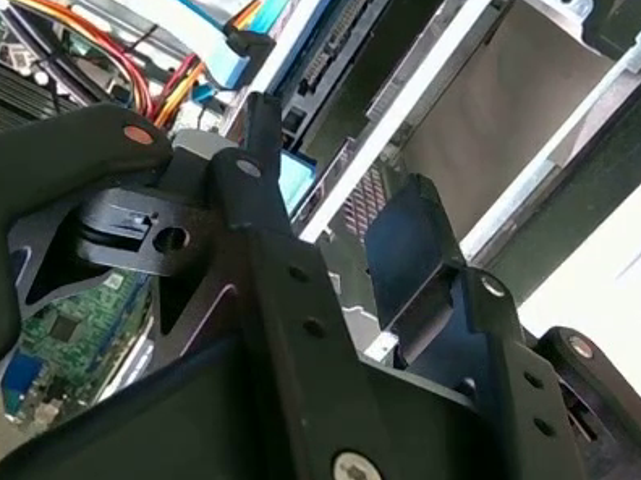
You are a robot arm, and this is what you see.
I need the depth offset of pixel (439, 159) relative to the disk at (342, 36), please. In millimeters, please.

126 mm

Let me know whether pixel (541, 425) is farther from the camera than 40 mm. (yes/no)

Yes

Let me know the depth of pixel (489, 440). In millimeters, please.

87 mm

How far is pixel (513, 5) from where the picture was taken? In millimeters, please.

294 mm

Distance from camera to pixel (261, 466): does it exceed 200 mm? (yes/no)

No

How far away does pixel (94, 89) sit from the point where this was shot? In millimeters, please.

264 mm

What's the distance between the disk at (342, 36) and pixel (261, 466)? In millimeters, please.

138 mm

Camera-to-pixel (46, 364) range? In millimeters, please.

429 mm

